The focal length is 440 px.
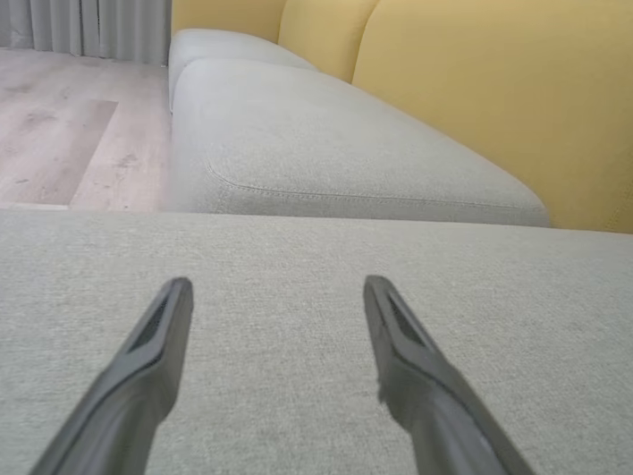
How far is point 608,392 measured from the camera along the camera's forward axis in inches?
9.24

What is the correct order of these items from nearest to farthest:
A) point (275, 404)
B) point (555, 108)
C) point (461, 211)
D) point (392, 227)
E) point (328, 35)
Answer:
point (275, 404), point (392, 227), point (461, 211), point (555, 108), point (328, 35)

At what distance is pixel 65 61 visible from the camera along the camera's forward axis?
108.55 inches

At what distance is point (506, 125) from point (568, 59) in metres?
0.151

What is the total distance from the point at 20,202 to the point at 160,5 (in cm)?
263.3

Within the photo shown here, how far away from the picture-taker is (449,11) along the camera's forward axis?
110.3cm

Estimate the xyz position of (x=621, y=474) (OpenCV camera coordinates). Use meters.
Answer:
(0.130, 0.101, 0.190)

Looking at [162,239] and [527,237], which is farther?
[527,237]

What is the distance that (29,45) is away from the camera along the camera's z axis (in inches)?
116.01

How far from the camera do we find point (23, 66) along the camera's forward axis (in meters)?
2.442

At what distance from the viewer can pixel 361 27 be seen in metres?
1.570

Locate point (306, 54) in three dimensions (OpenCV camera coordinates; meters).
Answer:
(-0.050, -0.844, 2.046)

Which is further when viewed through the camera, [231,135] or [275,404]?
[231,135]

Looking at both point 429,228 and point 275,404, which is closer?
point 275,404

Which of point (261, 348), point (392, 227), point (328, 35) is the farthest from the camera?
point (328, 35)

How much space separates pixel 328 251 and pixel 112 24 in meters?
3.470

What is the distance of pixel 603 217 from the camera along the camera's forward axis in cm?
70.8

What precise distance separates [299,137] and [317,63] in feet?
4.436

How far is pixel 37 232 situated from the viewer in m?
0.278

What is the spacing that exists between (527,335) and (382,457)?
13.9cm

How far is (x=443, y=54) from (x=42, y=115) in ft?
5.013

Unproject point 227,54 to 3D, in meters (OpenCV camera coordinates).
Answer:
(-0.319, -0.656, 1.562)

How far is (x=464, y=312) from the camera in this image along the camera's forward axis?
27.6cm
